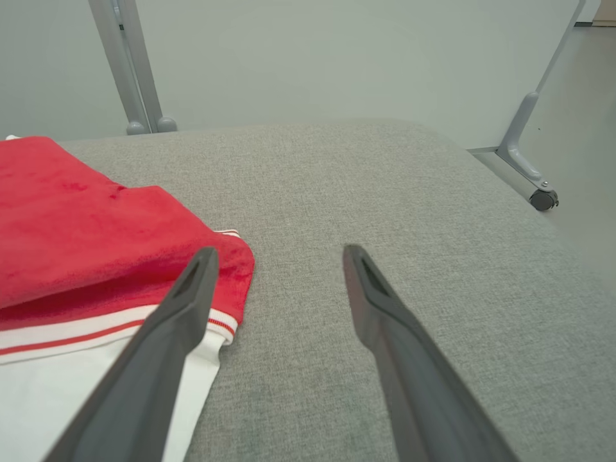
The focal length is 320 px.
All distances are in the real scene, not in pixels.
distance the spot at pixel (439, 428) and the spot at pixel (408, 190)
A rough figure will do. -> 10 inches
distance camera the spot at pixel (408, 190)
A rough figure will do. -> 12 inches
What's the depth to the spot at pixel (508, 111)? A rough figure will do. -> 36 inches
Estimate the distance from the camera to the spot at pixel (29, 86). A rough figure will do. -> 20 inches
